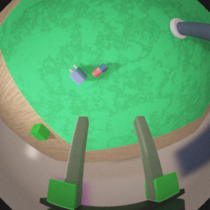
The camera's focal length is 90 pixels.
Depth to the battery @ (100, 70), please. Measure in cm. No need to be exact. 26 centimetres.
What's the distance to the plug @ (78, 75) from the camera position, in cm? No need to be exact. 26 centimetres.
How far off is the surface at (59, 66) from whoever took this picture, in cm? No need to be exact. 27 centimetres.
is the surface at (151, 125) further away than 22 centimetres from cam Yes.
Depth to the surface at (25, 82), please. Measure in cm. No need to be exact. 28 centimetres.
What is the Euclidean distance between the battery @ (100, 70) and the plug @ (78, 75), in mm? 71 millimetres.
